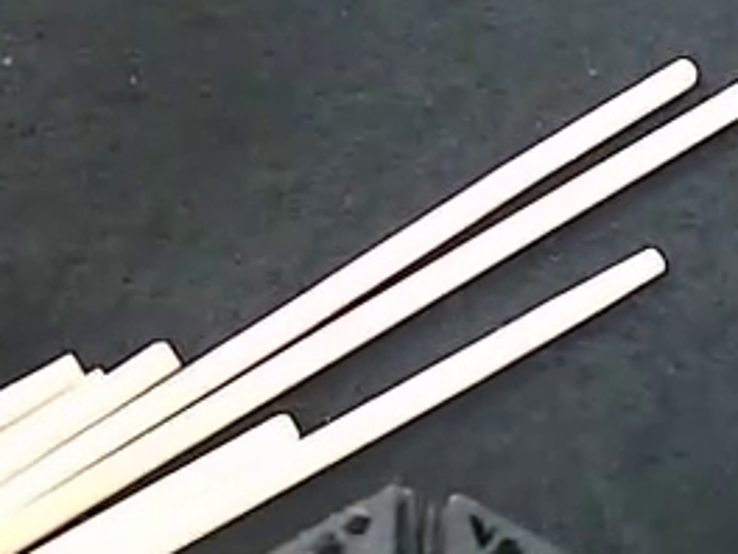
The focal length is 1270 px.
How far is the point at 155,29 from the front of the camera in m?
0.26

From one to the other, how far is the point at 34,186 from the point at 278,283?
0.05 metres

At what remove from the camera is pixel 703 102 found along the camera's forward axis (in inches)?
8.76

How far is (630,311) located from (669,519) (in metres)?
0.04

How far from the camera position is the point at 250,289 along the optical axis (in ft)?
0.73

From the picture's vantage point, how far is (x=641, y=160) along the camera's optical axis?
0.22 meters

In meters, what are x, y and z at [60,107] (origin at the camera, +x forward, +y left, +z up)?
(0.254, 0.059, 0.032)

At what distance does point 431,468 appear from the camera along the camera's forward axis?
0.20 m

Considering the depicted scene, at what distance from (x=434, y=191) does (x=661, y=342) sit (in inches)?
1.96

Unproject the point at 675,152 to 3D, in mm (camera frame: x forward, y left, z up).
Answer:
(218, -53, 22)

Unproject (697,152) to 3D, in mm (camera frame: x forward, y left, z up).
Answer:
(218, -57, 22)

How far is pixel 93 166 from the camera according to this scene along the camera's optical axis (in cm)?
24.4

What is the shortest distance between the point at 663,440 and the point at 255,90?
0.10 m

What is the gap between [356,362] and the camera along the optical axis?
21.2 centimetres

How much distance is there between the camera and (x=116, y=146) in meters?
0.25

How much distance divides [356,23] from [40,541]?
0.368 feet

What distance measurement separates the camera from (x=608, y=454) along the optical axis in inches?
7.68

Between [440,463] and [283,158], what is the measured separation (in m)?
0.07
